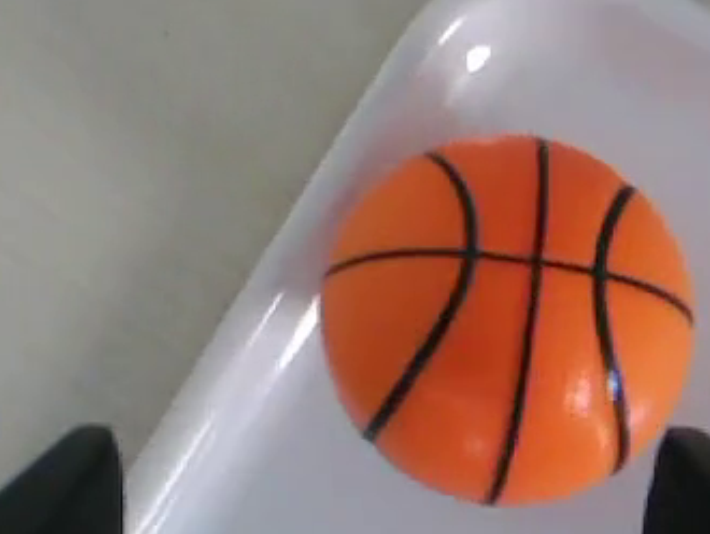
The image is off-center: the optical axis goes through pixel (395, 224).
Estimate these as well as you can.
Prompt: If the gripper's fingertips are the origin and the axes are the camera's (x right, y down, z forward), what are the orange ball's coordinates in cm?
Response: (1.6, -1.9, 2.6)

